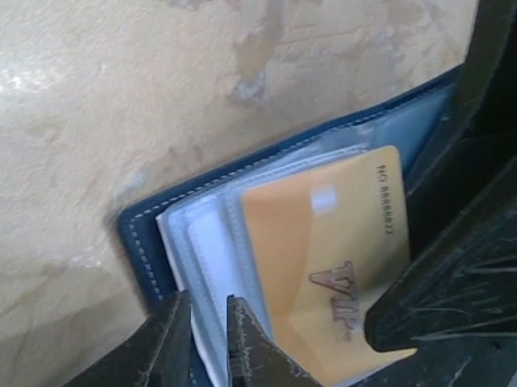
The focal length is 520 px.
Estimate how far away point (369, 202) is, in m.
0.166
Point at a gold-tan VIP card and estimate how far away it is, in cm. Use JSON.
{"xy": [328, 231], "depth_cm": 16.7}
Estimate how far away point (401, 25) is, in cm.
27.7
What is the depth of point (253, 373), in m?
0.089
